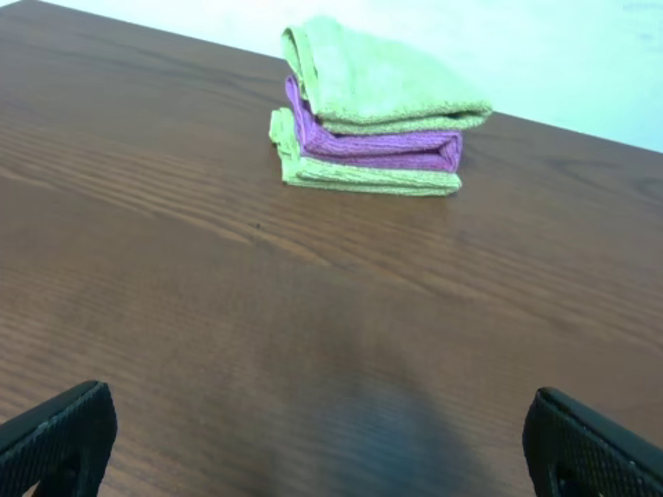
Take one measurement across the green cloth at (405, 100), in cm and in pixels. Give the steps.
Physical size: about 16.5 cm
Edges: (286, 59), (476, 125)
Size in the image = sqrt((476 - 286)^2 + (125 - 59)^2) = 201 px
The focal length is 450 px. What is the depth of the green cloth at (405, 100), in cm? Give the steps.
Distance = focal length * physical size / size in the image = 450 * 16.5 / 201 = 36.9 cm
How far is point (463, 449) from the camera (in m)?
0.240
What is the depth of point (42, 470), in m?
0.073
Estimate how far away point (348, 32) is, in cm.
38.8
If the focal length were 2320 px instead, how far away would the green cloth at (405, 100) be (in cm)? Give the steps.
Distance = focal length * physical size / size in the image = 2320 * 16.5 / 201 = 190.4 cm
